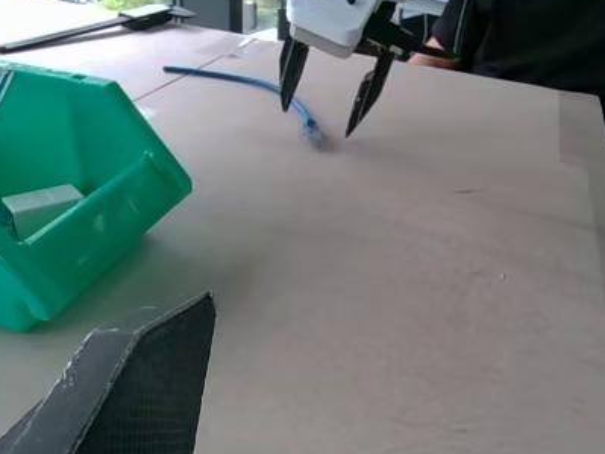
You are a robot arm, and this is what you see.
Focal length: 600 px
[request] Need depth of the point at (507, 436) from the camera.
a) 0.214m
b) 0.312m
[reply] a
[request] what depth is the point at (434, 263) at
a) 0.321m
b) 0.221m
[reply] a
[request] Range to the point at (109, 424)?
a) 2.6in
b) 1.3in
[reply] a
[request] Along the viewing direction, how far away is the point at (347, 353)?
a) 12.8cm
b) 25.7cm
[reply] b
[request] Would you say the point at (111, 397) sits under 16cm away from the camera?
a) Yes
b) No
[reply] a
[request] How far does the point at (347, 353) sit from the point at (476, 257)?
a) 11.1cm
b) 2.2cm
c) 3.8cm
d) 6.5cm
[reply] a
